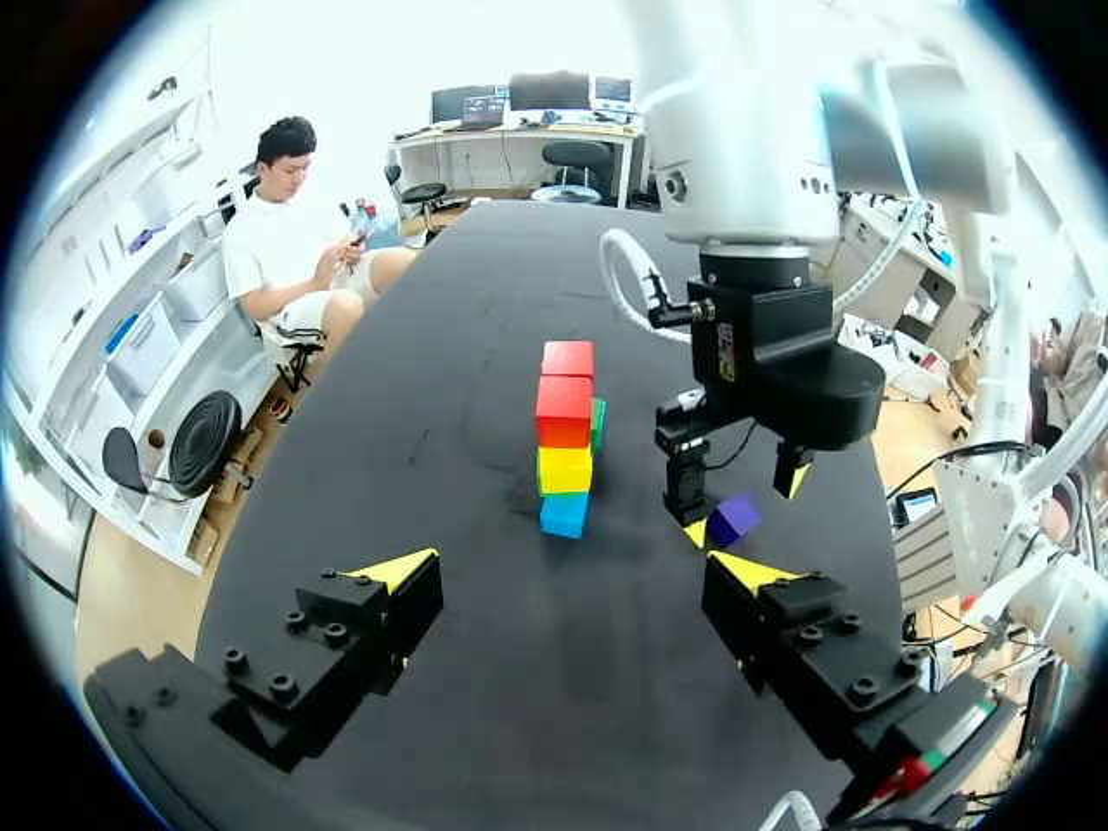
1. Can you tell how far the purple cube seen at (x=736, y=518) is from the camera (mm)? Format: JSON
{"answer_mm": 254}
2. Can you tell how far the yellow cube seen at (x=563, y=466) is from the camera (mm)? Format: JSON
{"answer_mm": 214}
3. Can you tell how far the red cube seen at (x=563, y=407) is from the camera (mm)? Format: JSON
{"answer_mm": 202}
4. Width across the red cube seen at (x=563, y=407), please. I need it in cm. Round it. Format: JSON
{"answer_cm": 3}
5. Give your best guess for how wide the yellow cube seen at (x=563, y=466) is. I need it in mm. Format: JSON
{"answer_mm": 31}
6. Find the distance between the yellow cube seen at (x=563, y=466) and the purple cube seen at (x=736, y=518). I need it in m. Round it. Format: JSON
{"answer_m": 0.15}
